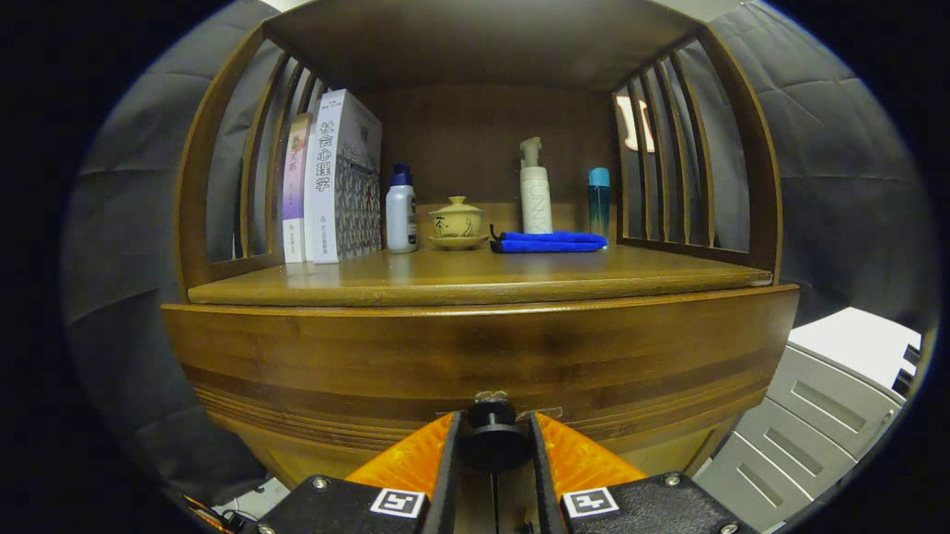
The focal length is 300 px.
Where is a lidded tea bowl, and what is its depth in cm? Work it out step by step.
Location: (457, 223)
Edge pixels: (431, 223), (482, 223)
Apparent size = 482 - 431 = 51 px
True size ≈ 7.0 cm
Distance from the camera = focal length * true size / apparent size = 300 * 7.0 / 51 = 41.2 cm
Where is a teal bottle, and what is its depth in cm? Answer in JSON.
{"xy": [597, 199], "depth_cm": 42.3}
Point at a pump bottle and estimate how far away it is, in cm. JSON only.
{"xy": [534, 190], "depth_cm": 42.2}
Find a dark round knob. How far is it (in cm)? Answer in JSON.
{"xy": [494, 432], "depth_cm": 12.7}
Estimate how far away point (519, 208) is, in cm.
50.9
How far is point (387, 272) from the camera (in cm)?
23.6
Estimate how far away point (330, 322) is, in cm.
15.6
